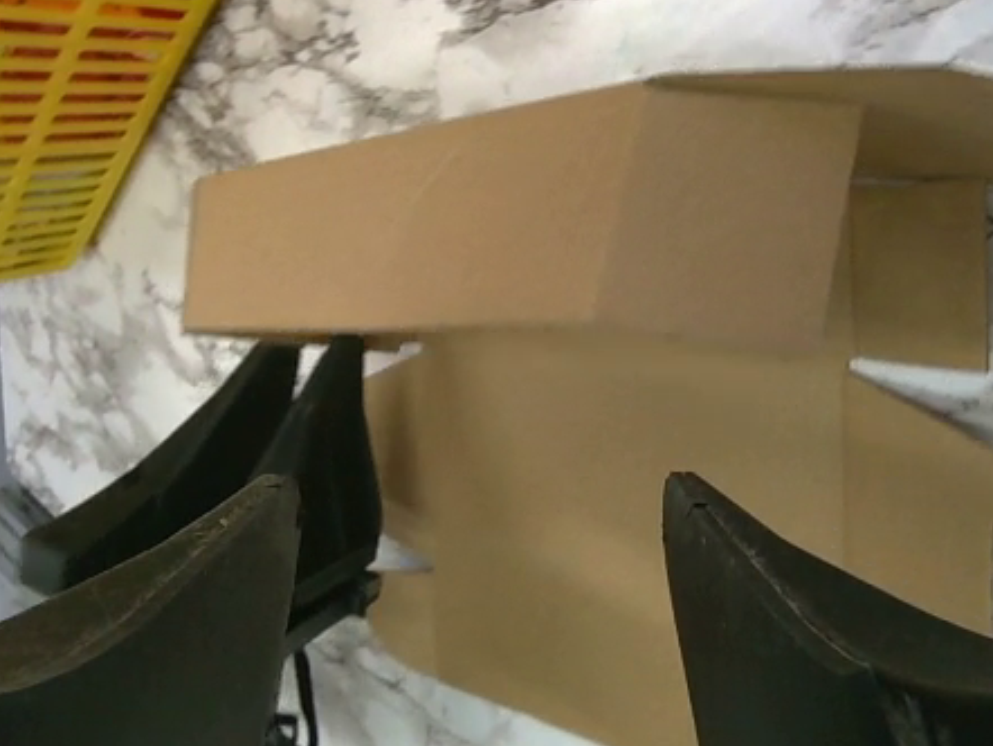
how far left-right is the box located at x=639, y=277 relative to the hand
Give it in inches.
right 1.2 in
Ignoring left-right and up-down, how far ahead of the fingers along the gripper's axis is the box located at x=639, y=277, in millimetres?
44 mm
